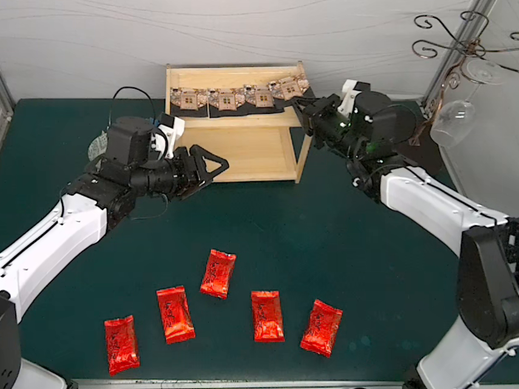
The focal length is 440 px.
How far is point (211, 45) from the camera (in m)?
1.138
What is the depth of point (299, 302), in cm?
86.9
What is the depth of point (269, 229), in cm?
98.8
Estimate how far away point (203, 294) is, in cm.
87.7
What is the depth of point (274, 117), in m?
0.913
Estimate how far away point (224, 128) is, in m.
0.906
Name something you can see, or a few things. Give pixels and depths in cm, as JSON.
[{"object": "clear wine glass", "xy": [454, 113], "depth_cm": 92.2}, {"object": "metal scroll cup stand", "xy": [425, 49], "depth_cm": 87.7}]
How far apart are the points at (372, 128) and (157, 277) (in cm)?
52.4
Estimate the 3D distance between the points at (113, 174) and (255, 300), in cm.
41.4
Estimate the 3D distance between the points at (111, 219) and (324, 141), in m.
0.408
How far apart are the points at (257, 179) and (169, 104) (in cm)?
28.8
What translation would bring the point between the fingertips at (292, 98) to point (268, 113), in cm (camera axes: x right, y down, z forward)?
-4.4, 3.0, 2.6
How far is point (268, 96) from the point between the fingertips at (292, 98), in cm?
6.9
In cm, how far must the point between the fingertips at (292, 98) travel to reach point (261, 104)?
7.4
